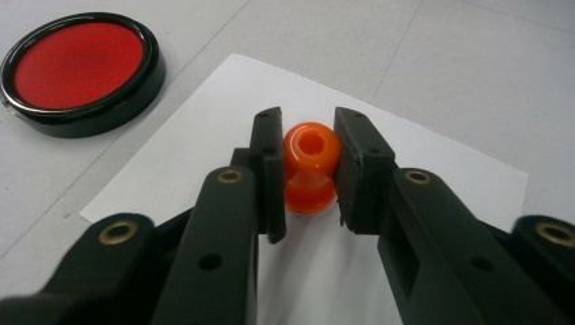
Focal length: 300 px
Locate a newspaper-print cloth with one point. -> I can't answer that: there isn't a newspaper-print cloth in the photo.
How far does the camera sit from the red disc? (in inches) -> ~5.2 in
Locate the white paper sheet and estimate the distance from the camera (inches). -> (434, 163), 4.9 in
